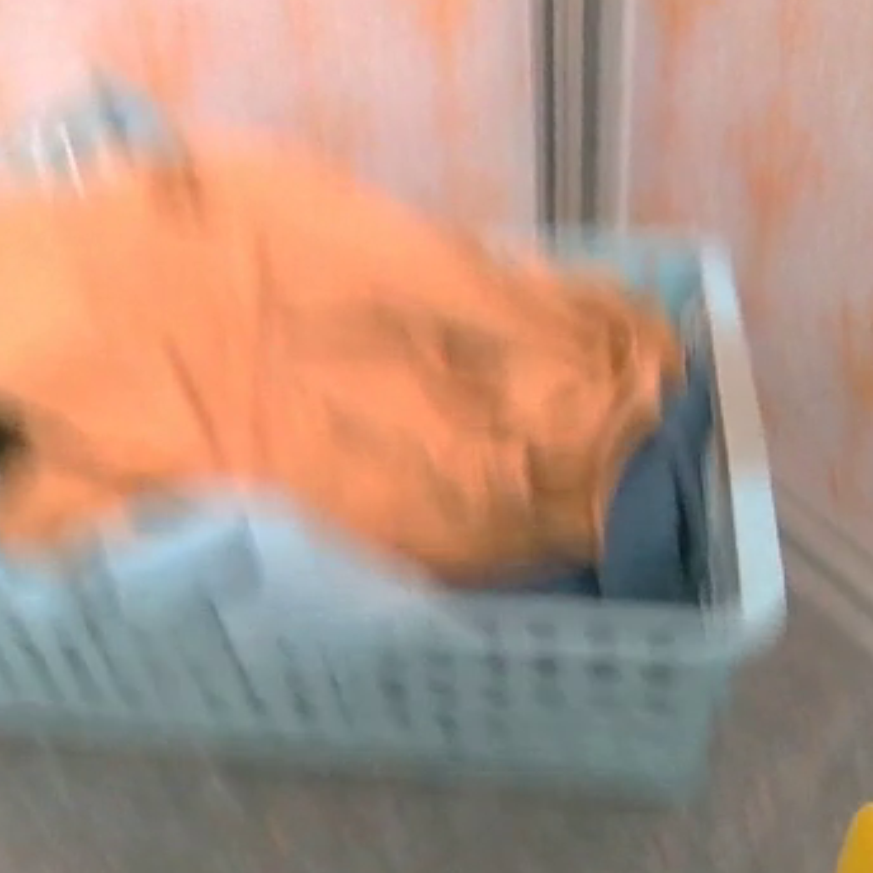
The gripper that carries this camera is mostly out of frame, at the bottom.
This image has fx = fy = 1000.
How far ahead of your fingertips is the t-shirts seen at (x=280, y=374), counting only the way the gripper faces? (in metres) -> 0.25 metres.
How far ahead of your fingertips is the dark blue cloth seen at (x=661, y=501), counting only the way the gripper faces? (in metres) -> 0.23 metres.
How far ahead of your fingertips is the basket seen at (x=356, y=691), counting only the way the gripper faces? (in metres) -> 0.17 metres.
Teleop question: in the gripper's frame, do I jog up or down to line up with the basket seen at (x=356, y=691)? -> Down.
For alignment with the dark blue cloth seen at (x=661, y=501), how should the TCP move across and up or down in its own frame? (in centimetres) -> Right by 11 centimetres, then down by 8 centimetres.
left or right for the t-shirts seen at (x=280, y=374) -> Left.
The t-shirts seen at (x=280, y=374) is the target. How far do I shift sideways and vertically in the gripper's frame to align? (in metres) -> Left by 0.02 metres, then down by 0.04 metres.
